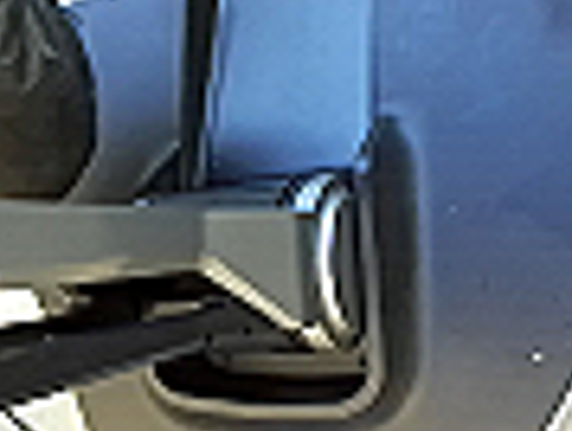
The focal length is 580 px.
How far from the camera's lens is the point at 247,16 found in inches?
22.06

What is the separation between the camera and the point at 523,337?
0.39 m

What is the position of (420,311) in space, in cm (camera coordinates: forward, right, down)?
(41.3, 9.8, 7.0)

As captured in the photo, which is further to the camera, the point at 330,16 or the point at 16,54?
the point at 330,16

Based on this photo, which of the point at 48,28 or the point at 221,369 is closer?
the point at 48,28

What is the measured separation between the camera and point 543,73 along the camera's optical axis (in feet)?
1.33

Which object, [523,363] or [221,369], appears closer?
[523,363]

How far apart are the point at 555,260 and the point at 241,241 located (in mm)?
225

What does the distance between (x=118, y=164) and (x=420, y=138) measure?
10.64 inches

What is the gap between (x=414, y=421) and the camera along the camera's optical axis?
41.6cm

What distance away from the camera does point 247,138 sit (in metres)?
0.53

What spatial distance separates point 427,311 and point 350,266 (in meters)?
0.08

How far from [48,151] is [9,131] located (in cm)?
3.0

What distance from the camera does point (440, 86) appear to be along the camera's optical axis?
1.441 ft

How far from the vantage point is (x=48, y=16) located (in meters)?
0.37

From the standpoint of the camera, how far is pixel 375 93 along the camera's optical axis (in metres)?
0.44

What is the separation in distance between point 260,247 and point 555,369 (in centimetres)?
21.2

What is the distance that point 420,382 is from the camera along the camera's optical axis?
16.03 inches

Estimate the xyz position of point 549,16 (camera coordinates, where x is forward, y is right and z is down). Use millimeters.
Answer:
(405, 194, -148)

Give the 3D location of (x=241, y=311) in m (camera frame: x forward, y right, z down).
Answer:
(0.342, -0.025, 0.056)

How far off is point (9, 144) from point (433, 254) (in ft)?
0.94
